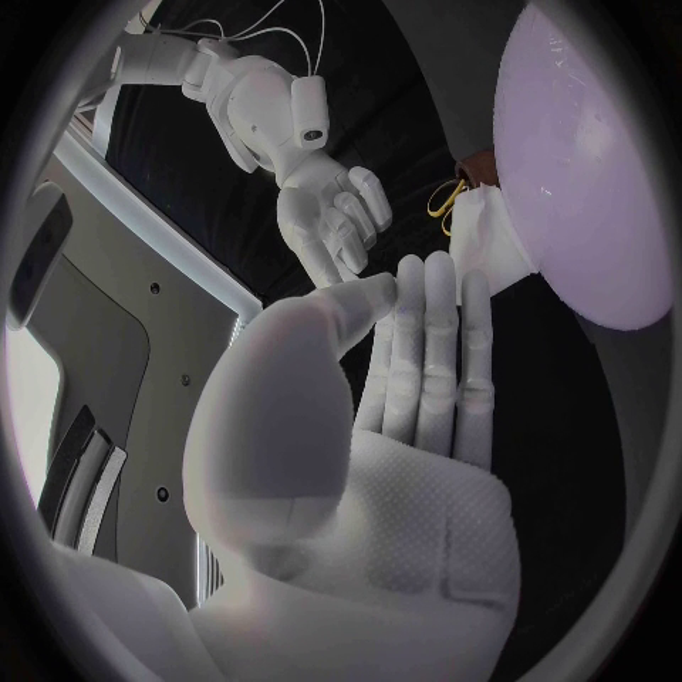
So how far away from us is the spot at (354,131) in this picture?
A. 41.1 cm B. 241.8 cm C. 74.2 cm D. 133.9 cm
C.
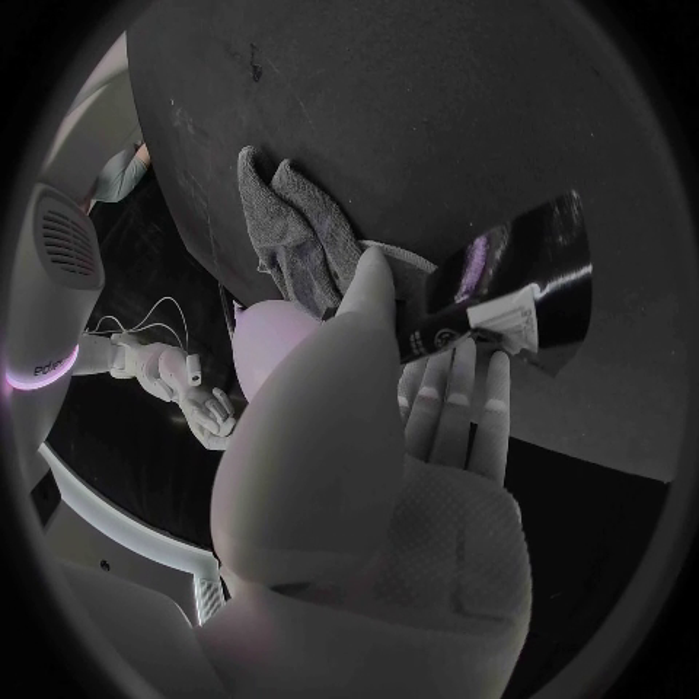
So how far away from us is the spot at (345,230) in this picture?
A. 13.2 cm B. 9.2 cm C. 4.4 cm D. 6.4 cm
A.
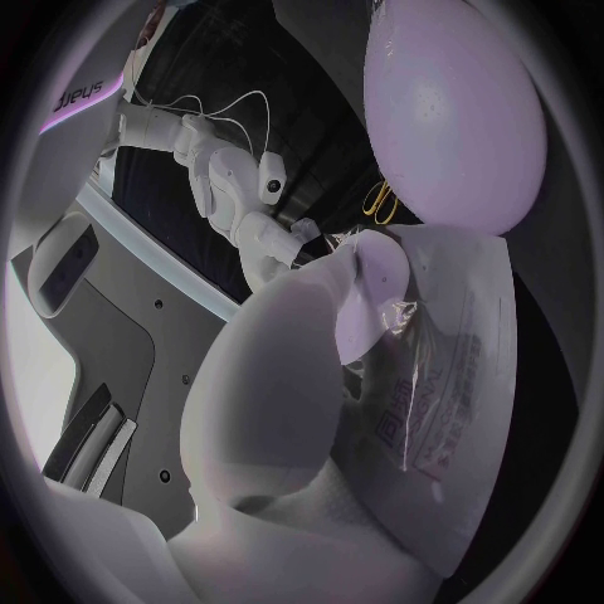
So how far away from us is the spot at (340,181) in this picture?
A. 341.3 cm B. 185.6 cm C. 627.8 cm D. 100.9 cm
D.
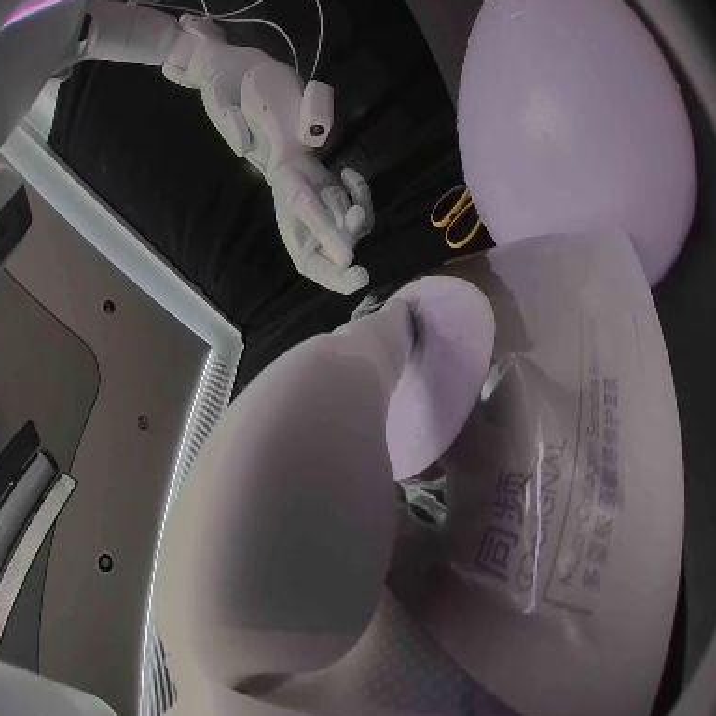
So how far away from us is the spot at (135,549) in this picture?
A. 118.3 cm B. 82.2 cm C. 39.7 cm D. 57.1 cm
B.
